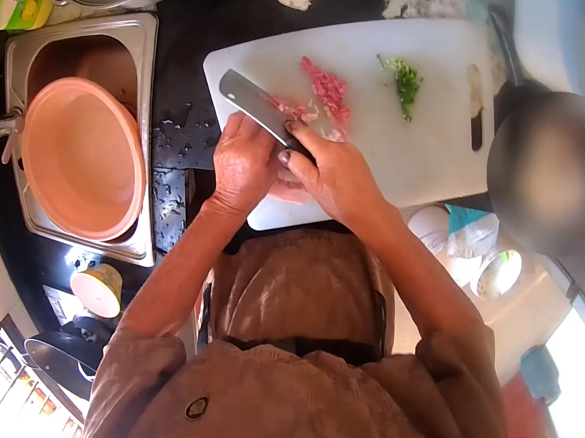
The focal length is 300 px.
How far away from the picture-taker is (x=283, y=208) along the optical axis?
47.7cm

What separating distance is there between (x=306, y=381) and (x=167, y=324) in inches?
7.32

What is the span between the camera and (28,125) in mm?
395

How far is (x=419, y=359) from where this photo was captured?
28.6 centimetres

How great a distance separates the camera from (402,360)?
0.973 ft

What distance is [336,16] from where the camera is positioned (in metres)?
0.342

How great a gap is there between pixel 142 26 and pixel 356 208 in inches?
15.81

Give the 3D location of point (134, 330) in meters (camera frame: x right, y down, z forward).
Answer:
(-0.180, 0.133, 0.292)

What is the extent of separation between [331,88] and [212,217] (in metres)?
0.235

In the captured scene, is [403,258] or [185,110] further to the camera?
[185,110]

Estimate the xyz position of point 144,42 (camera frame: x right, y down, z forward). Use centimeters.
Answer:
(-21.6, -26.9, 34.6)

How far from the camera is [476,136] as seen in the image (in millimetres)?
409

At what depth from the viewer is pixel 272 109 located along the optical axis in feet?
1.200

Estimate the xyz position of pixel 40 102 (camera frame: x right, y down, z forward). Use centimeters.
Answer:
(-47.4, -22.3, 37.6)

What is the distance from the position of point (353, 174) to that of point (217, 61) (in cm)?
24.9

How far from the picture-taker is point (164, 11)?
1.064 ft

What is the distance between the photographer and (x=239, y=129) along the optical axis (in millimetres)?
347

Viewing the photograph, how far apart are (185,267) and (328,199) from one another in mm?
185

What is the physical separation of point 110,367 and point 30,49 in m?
0.576

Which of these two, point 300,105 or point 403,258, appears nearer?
point 403,258
